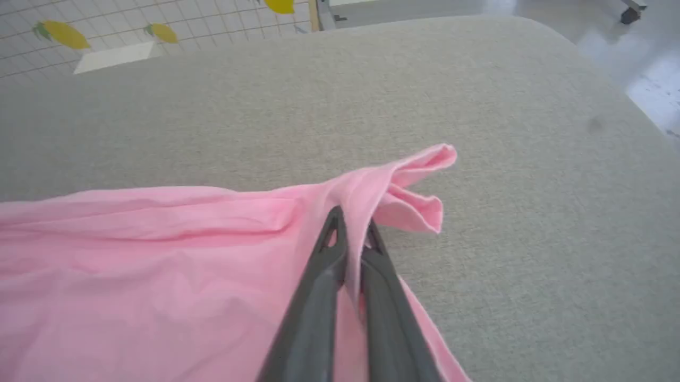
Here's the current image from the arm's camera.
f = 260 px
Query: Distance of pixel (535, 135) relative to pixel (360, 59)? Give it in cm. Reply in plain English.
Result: Around 18.6 cm.
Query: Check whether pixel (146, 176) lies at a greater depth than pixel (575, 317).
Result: Yes
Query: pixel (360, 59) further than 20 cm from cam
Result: Yes
